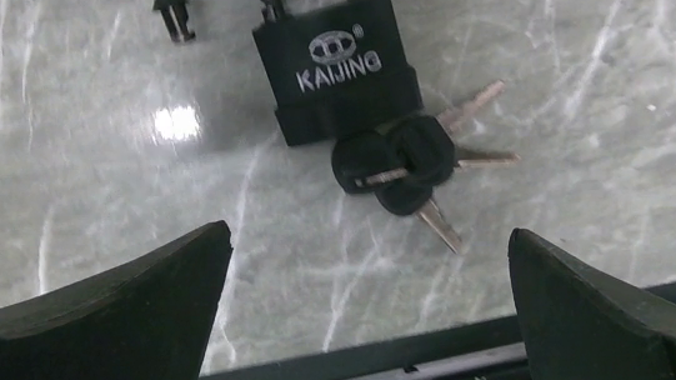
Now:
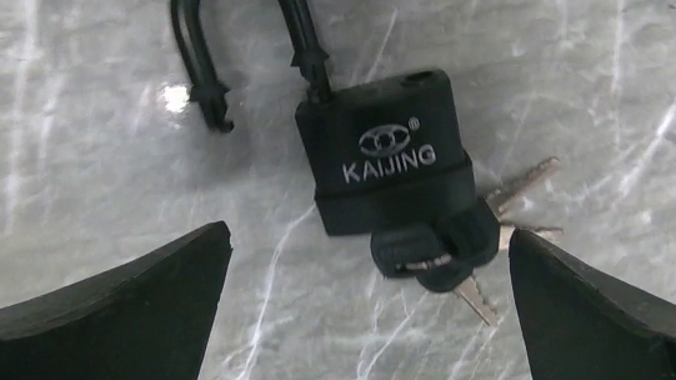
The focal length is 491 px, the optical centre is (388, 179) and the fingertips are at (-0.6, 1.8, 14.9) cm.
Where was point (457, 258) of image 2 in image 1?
[414, 173]
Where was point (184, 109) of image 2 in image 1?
[153, 34]
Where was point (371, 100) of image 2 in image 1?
[320, 12]
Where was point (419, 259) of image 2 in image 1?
[376, 171]
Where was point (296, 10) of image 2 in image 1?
out of view
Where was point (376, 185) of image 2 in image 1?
[329, 93]
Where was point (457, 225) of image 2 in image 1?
[410, 137]
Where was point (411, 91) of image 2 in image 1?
[355, 2]
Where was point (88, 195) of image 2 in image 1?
[67, 122]
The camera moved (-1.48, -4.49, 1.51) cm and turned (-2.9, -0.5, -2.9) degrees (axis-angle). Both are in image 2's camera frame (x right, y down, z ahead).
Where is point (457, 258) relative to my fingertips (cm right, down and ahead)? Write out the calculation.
Same point in image 1: (414, 173)
Lens distortion: small
With the camera's turn undone = (414, 173) rotated by (2.9, 0.5, 2.9) degrees = (419, 150)
Shift in y = 150 − 258 = -108 px
Pixels from centre = 150 − 179 = -29 px
Depth = (focal length × move down − pixels from centre × move ahead) ÷ shift = (491 × (-4.49) − (-29) × 1.51) ÷ (-108) = (-2204.59 − (-43.79)) ÷ (-108) = -2160.8 ÷ (-108) = 20.0 cm
Right of the camera = (x − centre x) × depth ÷ focal length = (457 − 388) × 20.0 ÷ 491 = 2.8 cm
Down from the camera = (y − centre y) × depth ÷ focal length = (258 − 179) × 20.0 ÷ 491 = 3.2 cm
From the fingertips = (right, down, depth) − fingertips = (2.8, 3.2, 20.0) − (-0.6, 1.8, 14.9) = (3.4, 1.4, 5.1) cm
Between the fingers? no
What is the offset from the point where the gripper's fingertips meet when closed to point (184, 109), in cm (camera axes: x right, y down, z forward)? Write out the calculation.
Same point in image 1: (153, 34)
Lens distortion: small
With the camera's turn undone = (153, 34) rotated by (2.9, 0.5, 2.9) degrees = (163, -5)
Shift in y = -5 − 109 = -114 px
Pixels from centre = -5 − 179 = -184 px
Depth = (focal length × move down − pixels from centre × move ahead) ÷ shift = (491 × (-4.49) − (-184) × 1.51) ÷ (-114) = (-2204.59 − (-277.84)) ÷ (-114) = -1926.75 ÷ (-114) = 16.9 cm
Right of the camera = (x − centre x) × depth ÷ focal length = (184 − 388) × 16.9 ÷ 491 = -7.0 cm
Down from the camera = (y − centre y) × depth ÷ focal length = (109 − 179) × 16.9 ÷ 491 = -2.4 cm
From the fingertips = (right, down, depth) − fingertips = (-7.0, -2.4, 16.9) − (-0.6, 1.8, 14.9) = (-6.4, -4.2, 2.0) cm
Between the fingers? no
